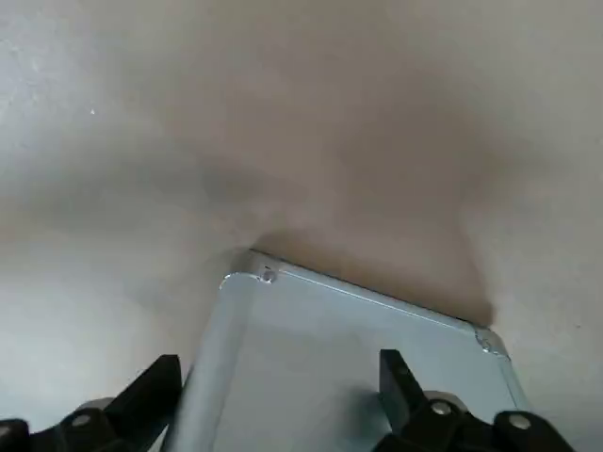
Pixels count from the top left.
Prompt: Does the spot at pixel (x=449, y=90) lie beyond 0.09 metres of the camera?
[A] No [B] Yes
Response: [B]

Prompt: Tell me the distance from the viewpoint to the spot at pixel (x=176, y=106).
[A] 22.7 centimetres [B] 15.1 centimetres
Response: [B]

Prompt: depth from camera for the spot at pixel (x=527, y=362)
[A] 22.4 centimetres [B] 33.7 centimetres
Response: [A]

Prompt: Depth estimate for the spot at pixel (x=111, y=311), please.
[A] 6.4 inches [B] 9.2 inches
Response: [B]

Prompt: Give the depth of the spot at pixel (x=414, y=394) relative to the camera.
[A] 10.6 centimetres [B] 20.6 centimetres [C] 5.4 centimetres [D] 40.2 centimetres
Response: [A]

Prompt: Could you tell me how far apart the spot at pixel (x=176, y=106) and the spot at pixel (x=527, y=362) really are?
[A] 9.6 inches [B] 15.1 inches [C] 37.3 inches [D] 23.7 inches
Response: [A]

